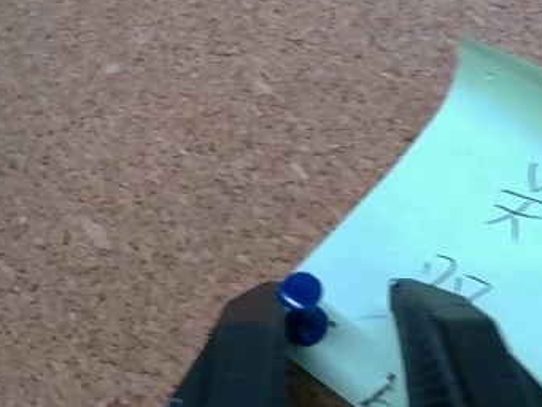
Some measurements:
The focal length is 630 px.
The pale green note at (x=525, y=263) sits 4.3 in from the camera.
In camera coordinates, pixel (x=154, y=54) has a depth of 5.9 in.
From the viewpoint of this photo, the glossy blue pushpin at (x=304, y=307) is 3.8 in away.
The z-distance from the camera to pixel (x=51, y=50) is 6.0 in.
